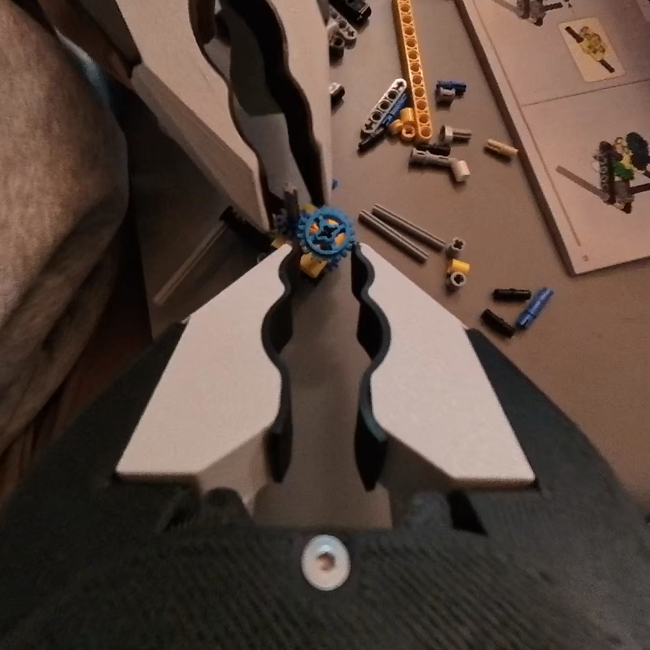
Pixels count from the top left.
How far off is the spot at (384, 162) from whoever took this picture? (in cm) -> 20.4 centimetres
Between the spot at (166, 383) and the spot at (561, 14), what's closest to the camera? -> the spot at (166, 383)
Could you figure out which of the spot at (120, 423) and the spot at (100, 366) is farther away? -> the spot at (100, 366)
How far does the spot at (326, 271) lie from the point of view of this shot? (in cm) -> 19.3 centimetres
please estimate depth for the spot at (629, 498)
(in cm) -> 6.4 centimetres
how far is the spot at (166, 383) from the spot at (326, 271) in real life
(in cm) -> 12.2 centimetres
